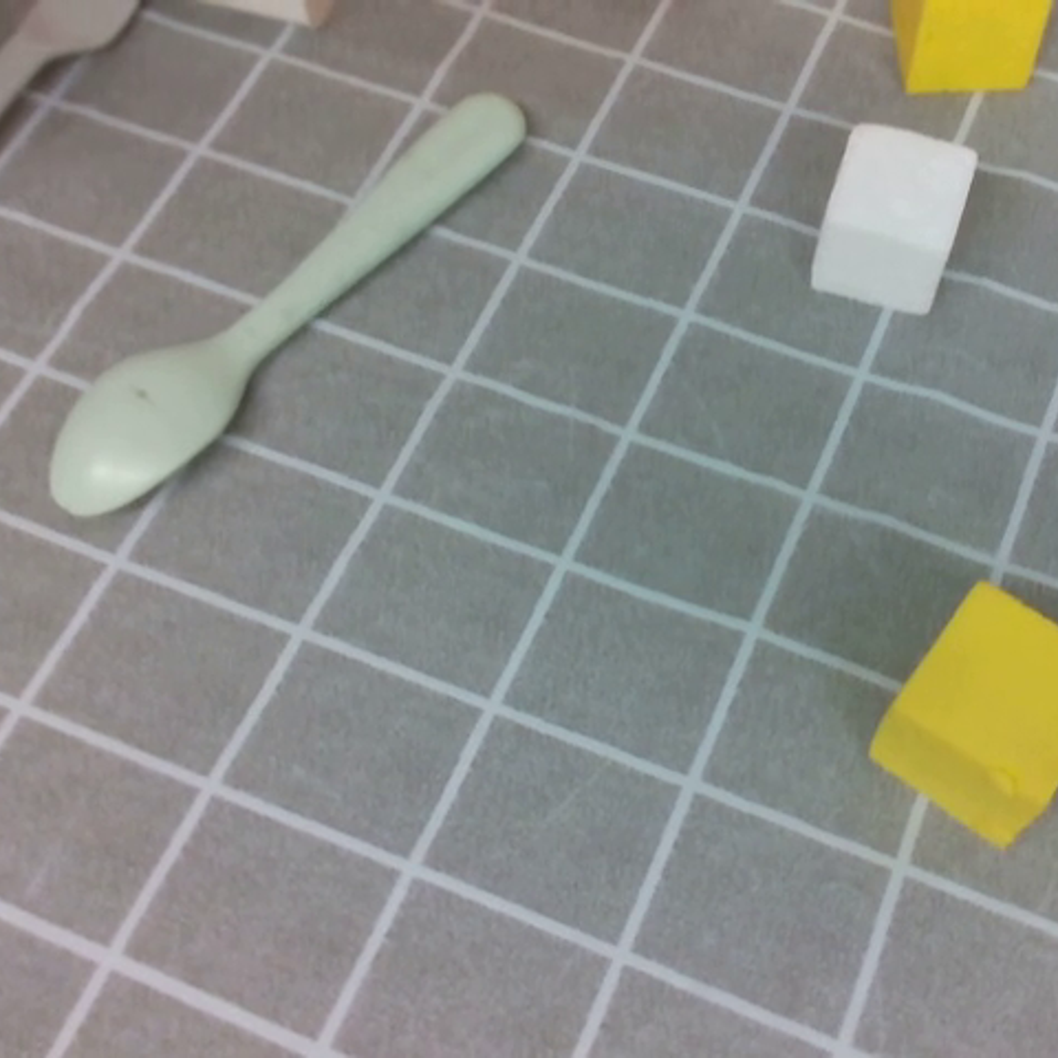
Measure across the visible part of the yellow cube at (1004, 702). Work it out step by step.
Actual size ≈ 4.6 cm
Edge pixels: (937, 804), (1055, 626)
Apparent size = sqrt((1055 - 937)^2 + (804 - 626)^2) = 214 px
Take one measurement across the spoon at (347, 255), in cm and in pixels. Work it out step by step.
Actual size ≈ 15.5 cm
Edge pixels: (51, 493), (521, 117)
Apparent size = sqrt((521 - 51)^2 + (493 - 117)^2) = 602 px
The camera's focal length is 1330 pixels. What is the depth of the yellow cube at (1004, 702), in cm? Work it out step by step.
Distance from the camera = focal length * actual size / apparent size = 1330 * 4.6 / 214 = 28.6 cm
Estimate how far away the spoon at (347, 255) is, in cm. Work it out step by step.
Distance from the camera = focal length * actual size / apparent size = 1330 * 15.5 / 602 = 34.2 cm
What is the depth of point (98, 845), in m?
0.284
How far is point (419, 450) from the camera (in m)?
0.327
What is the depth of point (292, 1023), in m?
0.269
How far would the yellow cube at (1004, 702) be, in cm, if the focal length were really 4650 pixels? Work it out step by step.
Distance from the camera = focal length * actual size / apparent size = 4650 * 4.6 / 214 = 100.0 cm
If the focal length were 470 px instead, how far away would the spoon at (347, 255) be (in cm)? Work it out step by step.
Distance from the camera = focal length * actual size / apparent size = 470 * 15.5 / 602 = 12.1 cm
